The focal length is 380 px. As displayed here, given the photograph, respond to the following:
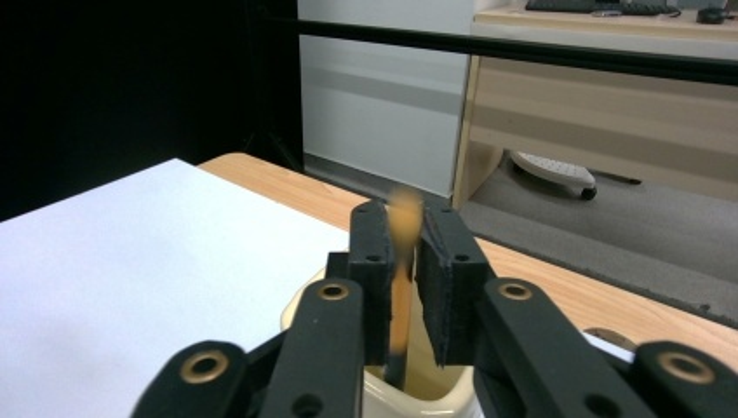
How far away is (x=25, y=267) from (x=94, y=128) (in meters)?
1.03

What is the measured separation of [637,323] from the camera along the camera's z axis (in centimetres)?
31.3

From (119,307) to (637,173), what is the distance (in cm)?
133.3

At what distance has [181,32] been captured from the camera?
4.202 ft

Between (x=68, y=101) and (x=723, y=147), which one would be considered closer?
(x=723, y=147)

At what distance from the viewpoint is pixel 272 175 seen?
1.770 ft

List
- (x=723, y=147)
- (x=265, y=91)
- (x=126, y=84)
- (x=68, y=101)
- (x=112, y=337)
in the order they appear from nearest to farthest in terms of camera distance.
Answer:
(x=112, y=337), (x=723, y=147), (x=68, y=101), (x=126, y=84), (x=265, y=91)

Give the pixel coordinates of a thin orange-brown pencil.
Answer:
(402, 288)

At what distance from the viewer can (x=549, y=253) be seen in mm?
1349

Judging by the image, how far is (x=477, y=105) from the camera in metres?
1.33

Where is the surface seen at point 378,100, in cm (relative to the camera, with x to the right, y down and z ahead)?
(4.2, -43.5, 151.7)

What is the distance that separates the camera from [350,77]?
154.6 centimetres

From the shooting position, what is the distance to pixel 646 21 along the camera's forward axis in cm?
103.5

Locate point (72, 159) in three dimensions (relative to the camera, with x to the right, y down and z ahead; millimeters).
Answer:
(-901, -150, 1143)

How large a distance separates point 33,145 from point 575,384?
141.5 cm

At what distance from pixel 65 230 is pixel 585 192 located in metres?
1.80

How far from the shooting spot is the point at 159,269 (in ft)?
1.11

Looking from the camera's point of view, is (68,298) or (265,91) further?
(265,91)
